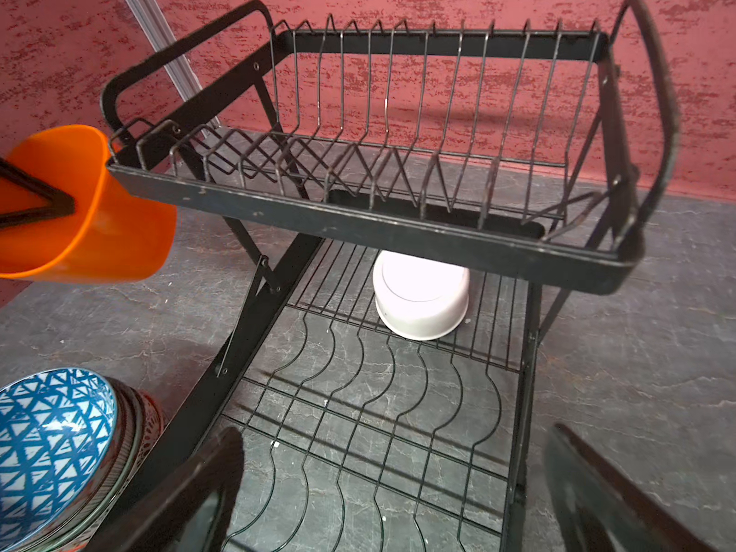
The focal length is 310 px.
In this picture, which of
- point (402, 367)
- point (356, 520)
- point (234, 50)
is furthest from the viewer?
point (234, 50)

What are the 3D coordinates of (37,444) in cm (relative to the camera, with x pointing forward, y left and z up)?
(27.8, 27.2, -12.9)

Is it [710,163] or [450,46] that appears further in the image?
[710,163]

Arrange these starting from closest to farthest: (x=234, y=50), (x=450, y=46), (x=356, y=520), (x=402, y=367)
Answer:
(x=450, y=46) → (x=356, y=520) → (x=402, y=367) → (x=234, y=50)

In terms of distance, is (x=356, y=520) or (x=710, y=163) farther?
(x=710, y=163)

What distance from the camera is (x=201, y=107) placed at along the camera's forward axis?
227 millimetres

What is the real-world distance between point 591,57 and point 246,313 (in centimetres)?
34.3

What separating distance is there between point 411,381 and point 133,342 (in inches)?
14.49

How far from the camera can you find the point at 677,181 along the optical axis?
42.3cm

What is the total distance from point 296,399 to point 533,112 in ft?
1.608

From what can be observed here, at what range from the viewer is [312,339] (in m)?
0.359

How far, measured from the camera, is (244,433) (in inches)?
12.59

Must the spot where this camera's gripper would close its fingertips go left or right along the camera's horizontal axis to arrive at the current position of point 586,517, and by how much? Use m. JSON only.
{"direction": "right", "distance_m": 0.046}

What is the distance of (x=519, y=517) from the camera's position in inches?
8.15

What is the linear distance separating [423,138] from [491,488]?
50.9 centimetres

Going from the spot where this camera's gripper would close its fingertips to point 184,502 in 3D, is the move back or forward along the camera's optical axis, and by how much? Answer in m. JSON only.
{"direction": "back", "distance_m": 0.022}

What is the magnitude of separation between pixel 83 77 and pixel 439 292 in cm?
71.5

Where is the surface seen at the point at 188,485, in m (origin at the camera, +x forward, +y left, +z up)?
(0.075, 0.041, -0.045)

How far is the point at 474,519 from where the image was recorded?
24.3 centimetres

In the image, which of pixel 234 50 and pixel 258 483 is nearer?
pixel 258 483

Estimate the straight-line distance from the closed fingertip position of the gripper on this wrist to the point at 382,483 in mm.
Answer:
211

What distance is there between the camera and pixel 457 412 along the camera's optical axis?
11.30 inches

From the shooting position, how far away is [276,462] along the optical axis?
301 mm

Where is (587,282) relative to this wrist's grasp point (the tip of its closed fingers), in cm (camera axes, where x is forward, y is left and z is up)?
(1.0, -7.1, 4.7)

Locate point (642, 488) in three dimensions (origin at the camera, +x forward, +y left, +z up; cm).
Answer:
(24.9, -23.3, -16.8)

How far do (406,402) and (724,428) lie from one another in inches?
11.34

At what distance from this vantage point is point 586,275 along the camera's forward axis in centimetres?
10.3
